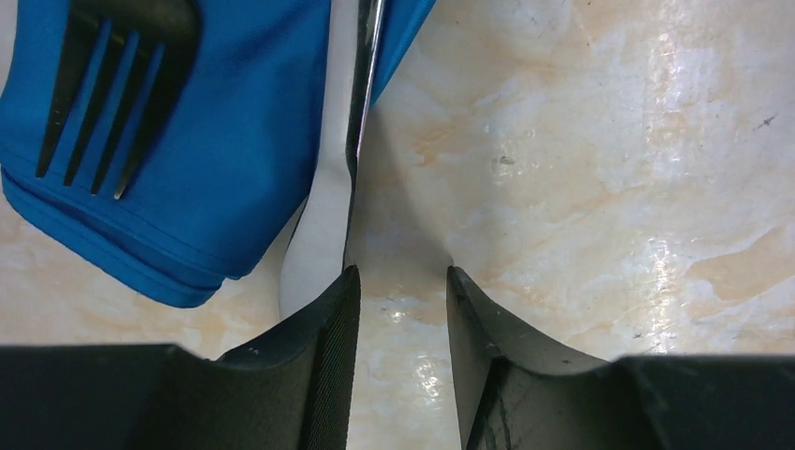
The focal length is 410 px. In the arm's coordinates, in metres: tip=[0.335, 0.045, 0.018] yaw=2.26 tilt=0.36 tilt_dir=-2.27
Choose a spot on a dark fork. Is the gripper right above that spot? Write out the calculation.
Dark fork: pixel (164, 22)
Going straight down, the gripper lands at: (404, 271)
Gap right in the picture ≈ -0.057 m
Gap up in the picture ≈ 0.085 m
Picture right, in the arm's axes = (cos(yaw), sin(yaw)) = (cos(2.26), sin(2.26)) = (-0.636, 0.772)
Picture up, in the arm's axes = (-sin(yaw), cos(yaw)) = (-0.772, -0.636)
Move = gap right * picture right + gap up * picture up = -0.057 * (-0.636, 0.772) + 0.085 * (-0.772, -0.636) = (-0.029, -0.098) m
Target = tip + move = (0.335, 0.045) + (-0.029, -0.098) = (0.306, -0.053) m
Distance to move = sqrt((-0.029)^2 + (-0.098)^2) = 0.102 m
Lined up (within 0.02 m)? 0.102 >= 0.02, so no
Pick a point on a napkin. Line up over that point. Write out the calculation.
Napkin: pixel (177, 238)
Going straight down, the gripper lands at: (404, 271)
Gap right in the picture ≈ -0.063 m
Gap up in the picture ≈ 0.031 m
Picture right, in the arm's axes = (cos(yaw), sin(yaw)) = (cos(2.26), sin(2.26)) = (-0.636, 0.772)
Picture up, in the arm's axes = (-sin(yaw), cos(yaw)) = (-0.772, -0.636)
Move = gap right * picture right + gap up * picture up = -0.063 * (-0.636, 0.772) + 0.031 * (-0.772, -0.636) = (0.016, -0.068) m
Target = tip + move = (0.335, 0.045) + (0.016, -0.068) = (0.351, -0.023) m
Distance to move = sqrt(0.016^2 + (-0.068)^2) = 0.070 m
Lined up already (within 0.02 m)? 0.070 >= 0.02, so no
